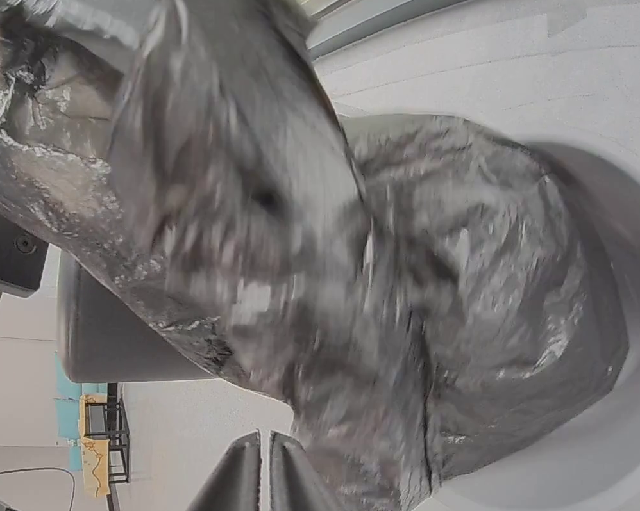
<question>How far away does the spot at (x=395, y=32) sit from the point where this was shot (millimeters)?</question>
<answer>559 millimeters from the camera.</answer>
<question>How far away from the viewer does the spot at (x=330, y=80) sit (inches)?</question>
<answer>The spot at (x=330, y=80) sits about 27.8 inches away.</answer>
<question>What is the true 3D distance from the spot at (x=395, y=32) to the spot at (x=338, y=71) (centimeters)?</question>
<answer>Estimated: 16.3 centimeters.</answer>
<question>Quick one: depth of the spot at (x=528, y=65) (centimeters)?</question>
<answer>37.7 centimeters, roughly.</answer>
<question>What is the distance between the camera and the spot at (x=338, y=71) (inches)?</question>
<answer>Maybe 26.9 inches.</answer>
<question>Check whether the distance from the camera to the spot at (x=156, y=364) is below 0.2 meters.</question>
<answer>No.</answer>
